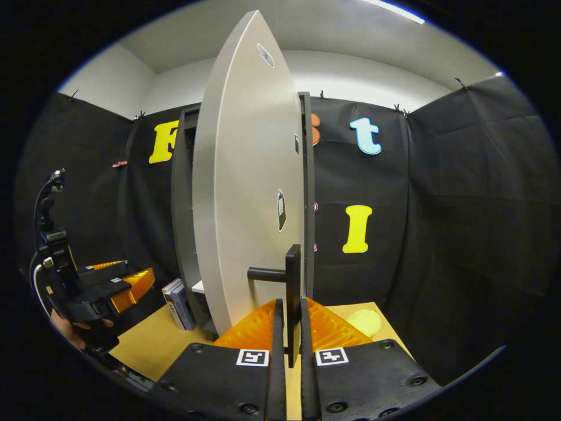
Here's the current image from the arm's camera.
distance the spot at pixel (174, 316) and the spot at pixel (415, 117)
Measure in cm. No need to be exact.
Looks like 168 cm.
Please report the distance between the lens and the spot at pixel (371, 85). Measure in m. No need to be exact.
Maybe 0.91 m.
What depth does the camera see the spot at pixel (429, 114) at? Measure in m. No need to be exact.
0.64 m.
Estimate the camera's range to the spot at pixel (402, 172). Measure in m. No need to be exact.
The camera is 0.89 m from the spot at pixel (402, 172).
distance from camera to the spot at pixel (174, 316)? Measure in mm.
It's roughly 547 mm from the lens.
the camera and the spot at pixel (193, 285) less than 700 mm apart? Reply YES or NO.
YES
